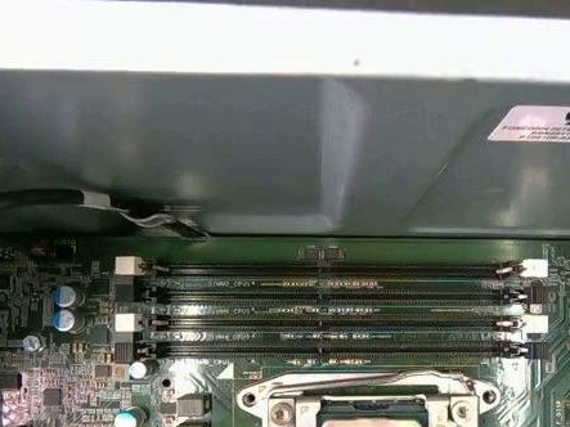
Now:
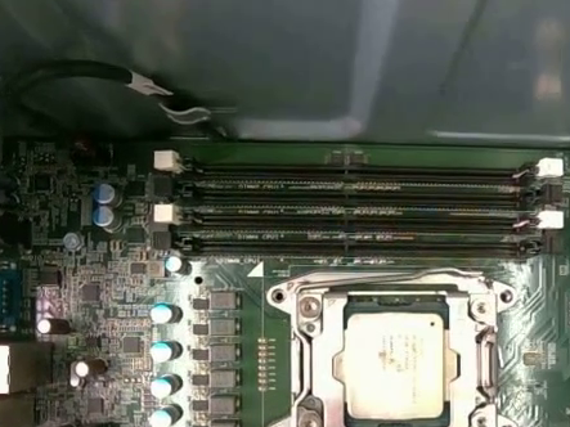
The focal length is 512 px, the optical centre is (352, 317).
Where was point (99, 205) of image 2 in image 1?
[60, 308]
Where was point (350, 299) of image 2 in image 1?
[324, 403]
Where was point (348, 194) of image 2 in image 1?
[322, 293]
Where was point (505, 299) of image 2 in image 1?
[487, 399]
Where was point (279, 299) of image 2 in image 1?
[251, 402]
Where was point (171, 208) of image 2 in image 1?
[133, 318]
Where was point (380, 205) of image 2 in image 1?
[356, 303]
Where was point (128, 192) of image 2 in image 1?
[91, 290]
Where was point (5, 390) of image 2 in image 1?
out of view
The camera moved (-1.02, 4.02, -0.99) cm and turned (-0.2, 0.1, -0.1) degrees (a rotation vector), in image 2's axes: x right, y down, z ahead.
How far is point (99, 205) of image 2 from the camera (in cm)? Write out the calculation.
In image 1: (60, 308)
Lens distortion: small
Without the rotation = (60, 308) rotated by (0.2, -0.1, 0.1) degrees = (59, 306)
Parallax in y = 306 - 205 = 101 px
Pixels from centre = 306 - 317 = -11 px
Depth = (focal length * move down - pixels from centre * move ahead) / parallax = (512 * 4.02 - (-11) * (-0.99)) / 101 = (2058.24 - 10.89) / 101 = 2047.35 / 101 = 20.3 cm
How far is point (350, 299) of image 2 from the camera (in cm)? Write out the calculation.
In image 1: (324, 403)
Lens distortion: small
Without the rotation = (324, 403) rotated by (0.2, -0.1, 0.1) degrees = (323, 401)
Parallax in y = 401 - 299 = 102 px
Pixels from centre = 401 - 317 = 84 px
Depth = (focal length * move down - pixels from centre * move ahead) / parallax = (512 * 4.02 - 84 * (-0.99)) / 102 = (2058.24 - (-83.16)) / 102 = 2141.4 / 102 = 21.0 cm
